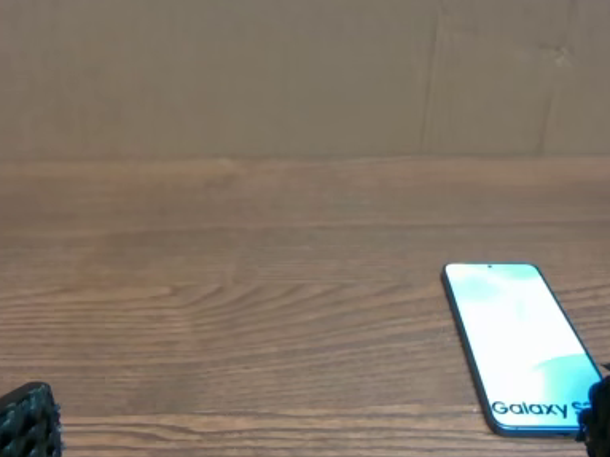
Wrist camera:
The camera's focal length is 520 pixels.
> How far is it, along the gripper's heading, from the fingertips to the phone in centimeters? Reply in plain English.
18.3 cm along the approach axis.
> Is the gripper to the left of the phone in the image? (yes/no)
Yes
